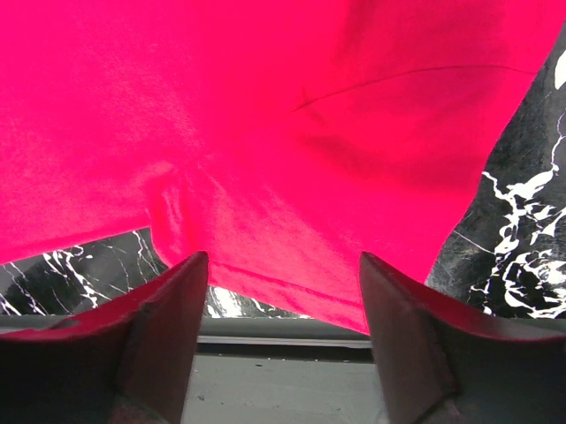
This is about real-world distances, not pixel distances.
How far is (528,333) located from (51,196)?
0.285 metres

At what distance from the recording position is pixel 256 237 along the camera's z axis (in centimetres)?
22.0

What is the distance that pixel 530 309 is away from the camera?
0.657 feet

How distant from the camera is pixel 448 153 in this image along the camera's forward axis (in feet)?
0.549

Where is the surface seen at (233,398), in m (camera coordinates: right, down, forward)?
(-0.049, 0.169, 0.317)

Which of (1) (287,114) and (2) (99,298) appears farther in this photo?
(2) (99,298)

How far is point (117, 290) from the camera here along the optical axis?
0.936 feet

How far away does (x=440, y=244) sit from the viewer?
0.192 m

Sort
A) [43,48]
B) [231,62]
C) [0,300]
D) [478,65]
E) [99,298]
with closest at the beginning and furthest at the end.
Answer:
[478,65]
[231,62]
[43,48]
[99,298]
[0,300]

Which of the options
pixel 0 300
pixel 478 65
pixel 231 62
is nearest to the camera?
pixel 478 65

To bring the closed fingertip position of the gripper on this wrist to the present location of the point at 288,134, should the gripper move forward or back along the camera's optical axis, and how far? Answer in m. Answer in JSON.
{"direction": "forward", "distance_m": 0.032}

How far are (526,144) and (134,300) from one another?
175mm

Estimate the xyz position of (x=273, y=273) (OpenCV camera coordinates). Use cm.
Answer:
(-0.9, 3.8, 23.2)

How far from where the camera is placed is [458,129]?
0.160 m

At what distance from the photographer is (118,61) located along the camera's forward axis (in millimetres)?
185

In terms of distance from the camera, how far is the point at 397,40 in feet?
0.487

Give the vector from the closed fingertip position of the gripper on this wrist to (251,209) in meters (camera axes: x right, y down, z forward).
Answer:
(-0.019, -0.023, 0.062)

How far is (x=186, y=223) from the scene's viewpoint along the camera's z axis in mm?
212

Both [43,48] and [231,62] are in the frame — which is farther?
[43,48]

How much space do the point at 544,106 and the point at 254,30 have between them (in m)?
0.134

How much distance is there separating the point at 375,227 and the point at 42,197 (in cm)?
23.7

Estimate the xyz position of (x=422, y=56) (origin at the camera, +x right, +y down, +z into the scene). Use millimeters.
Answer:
(59, -69, 149)

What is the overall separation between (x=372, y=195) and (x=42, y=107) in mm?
206

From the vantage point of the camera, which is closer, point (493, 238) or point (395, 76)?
point (395, 76)

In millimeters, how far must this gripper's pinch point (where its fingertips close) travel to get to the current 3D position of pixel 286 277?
84

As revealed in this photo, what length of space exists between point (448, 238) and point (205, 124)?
149mm

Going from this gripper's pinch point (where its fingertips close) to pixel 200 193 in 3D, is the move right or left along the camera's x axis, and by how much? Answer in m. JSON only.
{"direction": "left", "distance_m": 0.050}
